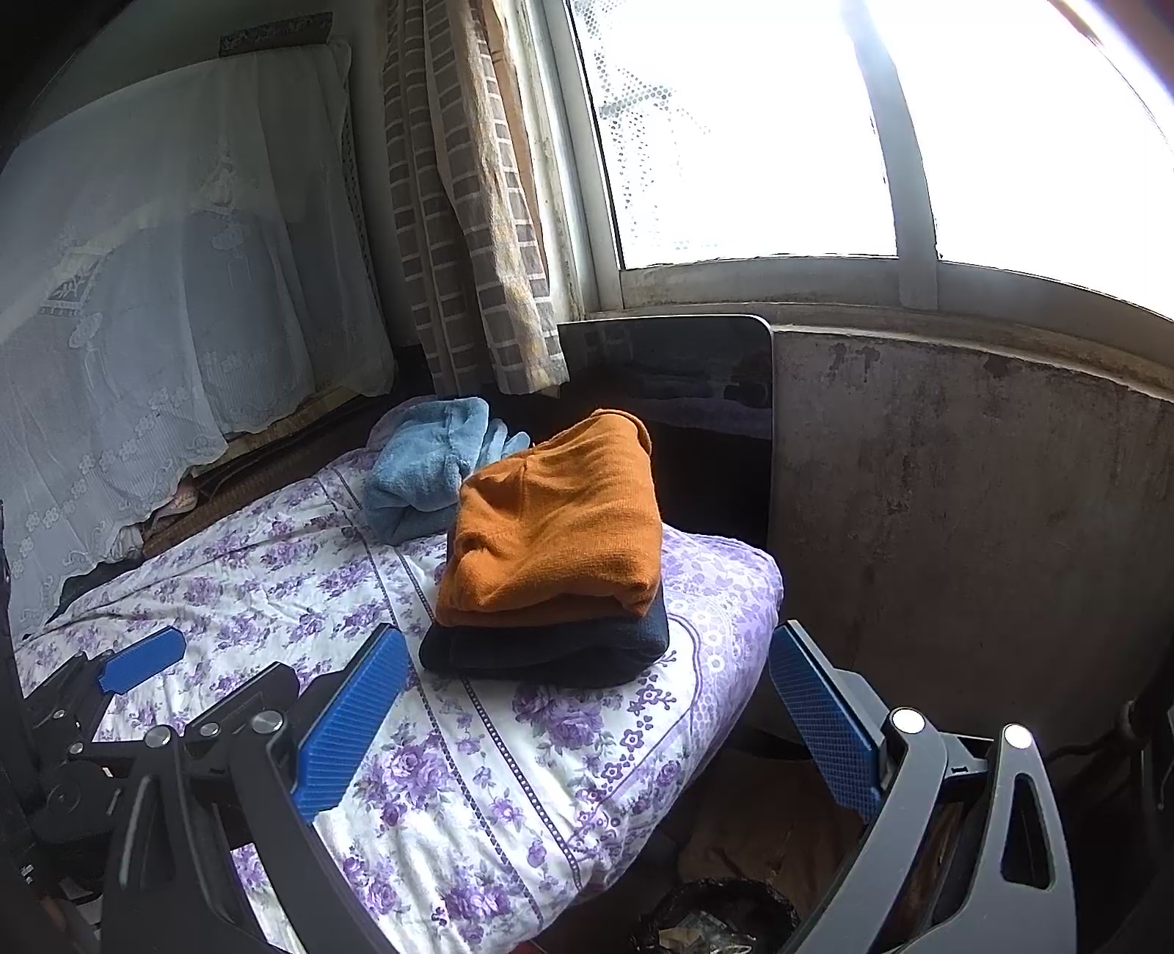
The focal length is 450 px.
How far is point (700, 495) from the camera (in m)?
0.705
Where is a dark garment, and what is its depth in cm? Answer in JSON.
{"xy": [609, 650], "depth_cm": 27.6}
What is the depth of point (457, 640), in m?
0.284
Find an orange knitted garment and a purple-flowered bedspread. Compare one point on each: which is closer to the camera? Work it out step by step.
Orange knitted garment: pixel (556, 534), depth: about 28.6 cm
Purple-flowered bedspread: pixel (491, 803), depth: about 21.3 cm
Compare the depths: 21.3 < 28.6
Closer: purple-flowered bedspread
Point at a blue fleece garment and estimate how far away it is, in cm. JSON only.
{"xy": [442, 442], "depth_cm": 54.2}
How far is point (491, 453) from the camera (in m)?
0.539
